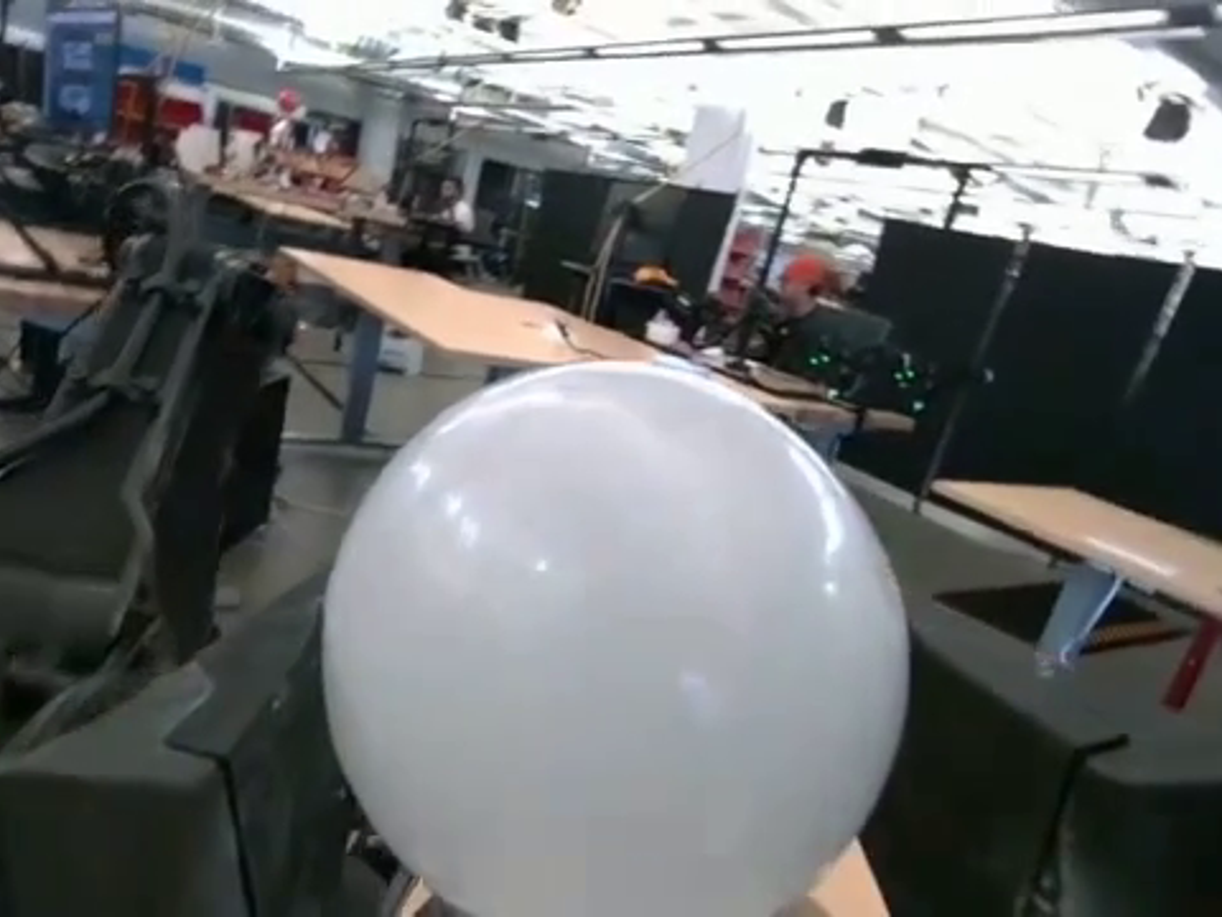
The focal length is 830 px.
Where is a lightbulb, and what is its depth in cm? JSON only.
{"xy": [614, 620], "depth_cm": 7.0}
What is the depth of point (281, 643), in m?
0.078
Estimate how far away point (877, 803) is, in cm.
7.6
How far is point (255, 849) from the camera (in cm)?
6.6
